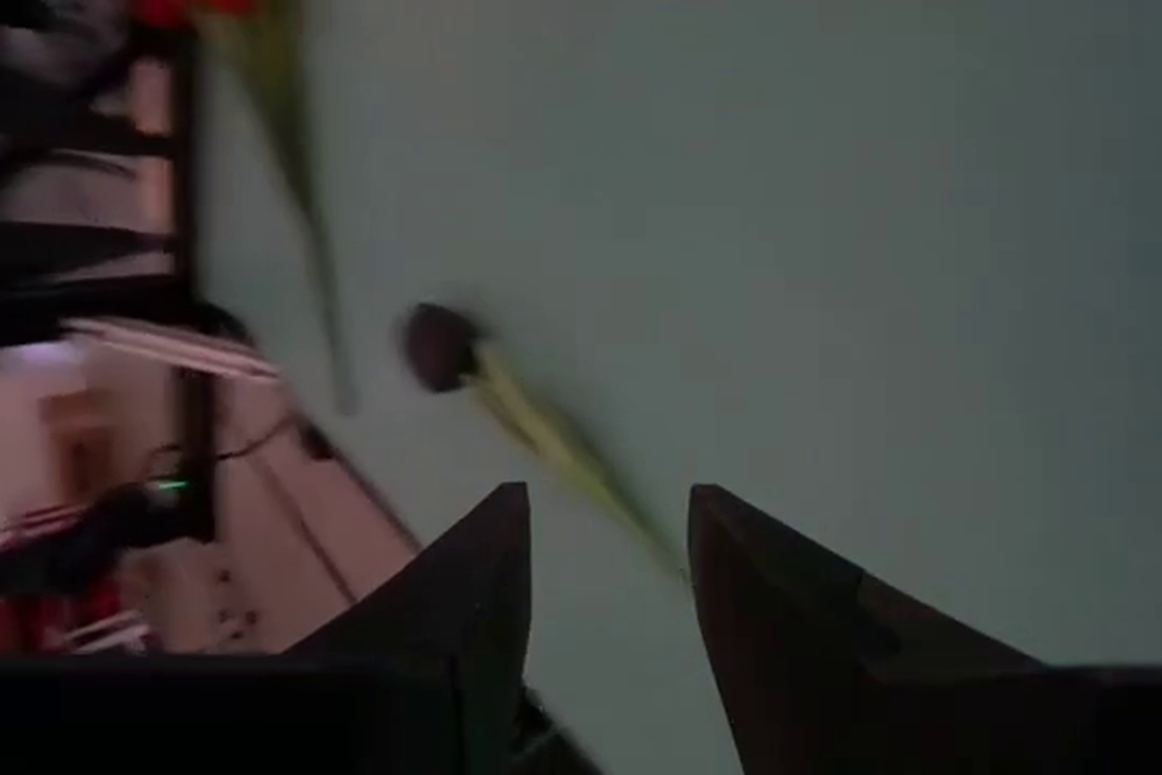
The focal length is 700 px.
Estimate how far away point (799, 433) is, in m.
0.220
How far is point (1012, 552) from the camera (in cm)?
18.1
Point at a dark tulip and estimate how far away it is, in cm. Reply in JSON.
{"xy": [440, 330], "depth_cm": 31.7}
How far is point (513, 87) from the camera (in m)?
0.280
